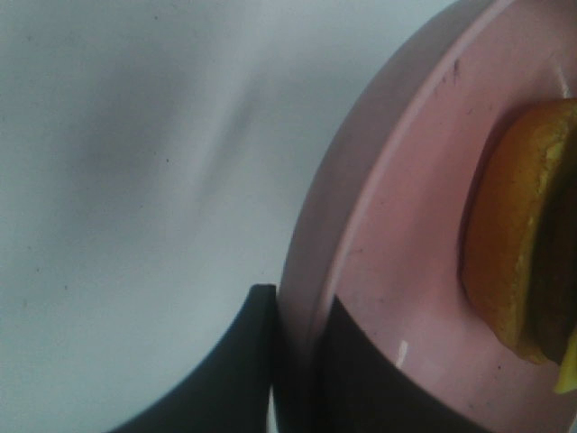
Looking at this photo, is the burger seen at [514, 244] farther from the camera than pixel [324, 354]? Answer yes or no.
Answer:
Yes
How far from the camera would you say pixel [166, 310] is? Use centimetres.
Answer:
Its depth is about 24.0 centimetres.
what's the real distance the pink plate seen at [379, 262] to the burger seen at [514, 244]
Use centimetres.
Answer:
Just about 4.4 centimetres.
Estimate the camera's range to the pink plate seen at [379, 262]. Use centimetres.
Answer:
I'd say 13.1 centimetres.
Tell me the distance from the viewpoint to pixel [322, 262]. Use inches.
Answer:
Maybe 3.3 inches.
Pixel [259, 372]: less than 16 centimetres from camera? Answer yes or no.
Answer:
Yes
